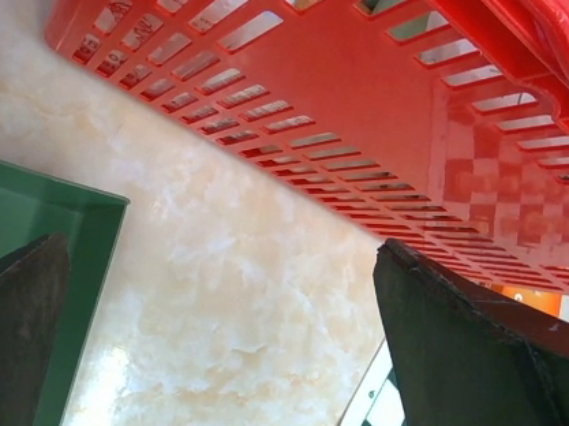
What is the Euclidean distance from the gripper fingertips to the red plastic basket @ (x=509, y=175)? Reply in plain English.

I'd put it at 15.8 cm.

